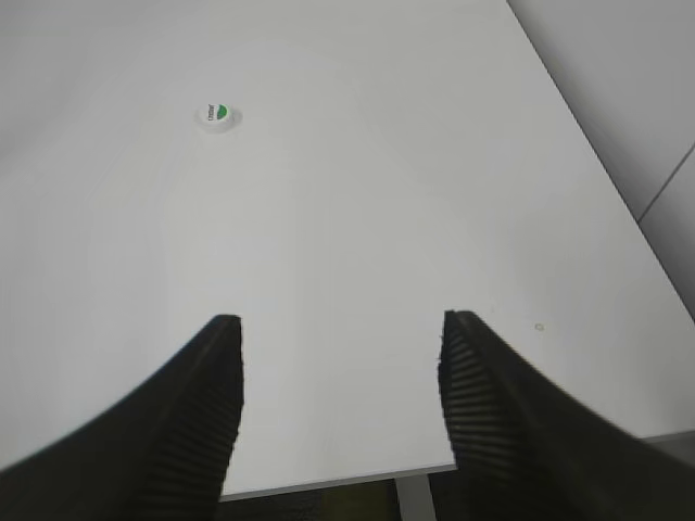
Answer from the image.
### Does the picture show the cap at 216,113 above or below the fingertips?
Above

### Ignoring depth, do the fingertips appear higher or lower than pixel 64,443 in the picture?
Higher

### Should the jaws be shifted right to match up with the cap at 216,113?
No

